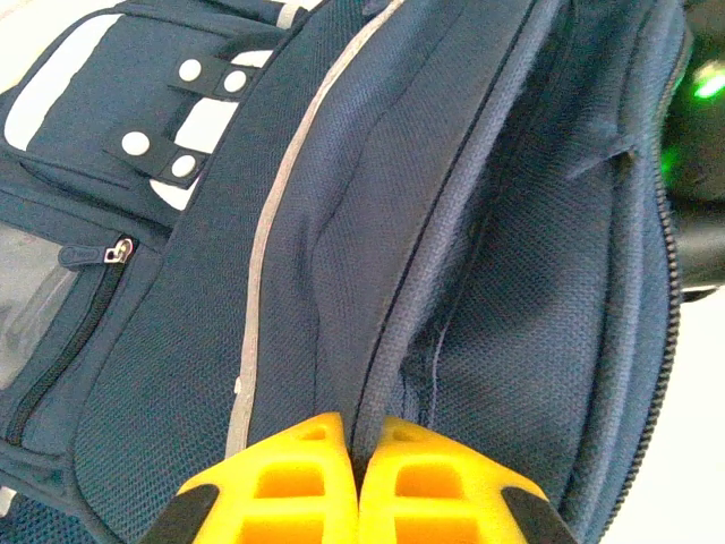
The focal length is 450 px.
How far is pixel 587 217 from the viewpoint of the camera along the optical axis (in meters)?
0.099

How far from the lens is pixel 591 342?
0.300 ft

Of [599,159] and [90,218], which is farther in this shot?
[90,218]

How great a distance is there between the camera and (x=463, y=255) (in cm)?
11.3

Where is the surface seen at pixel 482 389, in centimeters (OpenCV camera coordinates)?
(2.8, 2.5, 9.9)

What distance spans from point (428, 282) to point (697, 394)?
39.0 centimetres

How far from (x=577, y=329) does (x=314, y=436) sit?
5.8 cm

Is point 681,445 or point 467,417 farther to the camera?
point 681,445

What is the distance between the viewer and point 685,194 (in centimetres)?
15.5

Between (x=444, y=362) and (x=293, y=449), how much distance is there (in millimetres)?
45

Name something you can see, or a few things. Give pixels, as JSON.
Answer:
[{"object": "backpack", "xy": [499, 285]}, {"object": "closed pocket zip", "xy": [84, 338]}]

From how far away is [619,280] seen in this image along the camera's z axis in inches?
3.61

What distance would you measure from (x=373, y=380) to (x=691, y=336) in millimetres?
403

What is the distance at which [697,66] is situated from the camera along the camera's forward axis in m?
0.126

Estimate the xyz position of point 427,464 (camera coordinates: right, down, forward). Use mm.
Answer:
(12, 31, 72)

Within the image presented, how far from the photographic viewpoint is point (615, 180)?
9.8cm

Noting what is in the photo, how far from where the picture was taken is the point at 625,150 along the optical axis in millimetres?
95

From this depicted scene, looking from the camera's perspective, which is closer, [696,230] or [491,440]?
[491,440]
